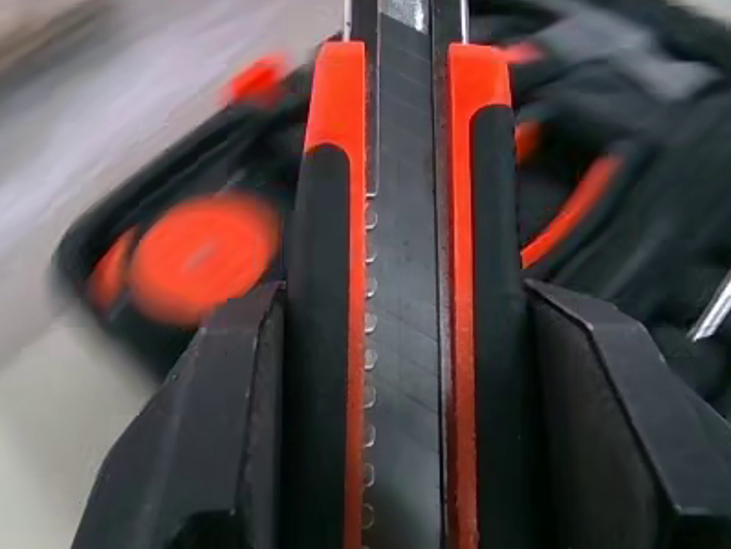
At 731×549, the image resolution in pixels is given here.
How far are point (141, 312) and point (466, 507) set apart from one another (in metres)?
0.150

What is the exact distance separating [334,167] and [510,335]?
0.106 ft

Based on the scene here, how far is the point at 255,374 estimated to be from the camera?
68 millimetres

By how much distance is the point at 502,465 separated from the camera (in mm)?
77

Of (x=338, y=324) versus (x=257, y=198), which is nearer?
(x=338, y=324)

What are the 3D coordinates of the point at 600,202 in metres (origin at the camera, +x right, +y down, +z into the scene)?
(0.073, -0.023, 0.228)

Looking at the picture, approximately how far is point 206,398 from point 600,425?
1.40 inches

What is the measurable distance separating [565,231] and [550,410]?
0.498 ft

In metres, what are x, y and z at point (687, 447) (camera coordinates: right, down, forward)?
(0.026, 0.014, 0.060)

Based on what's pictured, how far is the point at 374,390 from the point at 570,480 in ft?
0.074

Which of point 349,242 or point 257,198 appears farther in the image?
point 257,198

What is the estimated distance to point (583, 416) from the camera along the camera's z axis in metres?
0.070

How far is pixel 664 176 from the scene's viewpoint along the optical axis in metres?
0.234

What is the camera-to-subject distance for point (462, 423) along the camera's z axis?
79 mm

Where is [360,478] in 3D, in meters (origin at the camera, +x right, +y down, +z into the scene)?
(-0.001, 0.022, 0.076)

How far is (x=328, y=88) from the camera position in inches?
4.11

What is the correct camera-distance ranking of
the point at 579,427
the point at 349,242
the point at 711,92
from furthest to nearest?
1. the point at 711,92
2. the point at 349,242
3. the point at 579,427

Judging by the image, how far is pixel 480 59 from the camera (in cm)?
10.7

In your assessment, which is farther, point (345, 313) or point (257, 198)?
point (257, 198)

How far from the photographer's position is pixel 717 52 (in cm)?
28.3

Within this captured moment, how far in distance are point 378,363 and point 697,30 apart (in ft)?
0.877

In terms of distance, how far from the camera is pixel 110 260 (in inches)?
8.67

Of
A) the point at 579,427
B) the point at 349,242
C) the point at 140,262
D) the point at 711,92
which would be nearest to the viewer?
the point at 579,427
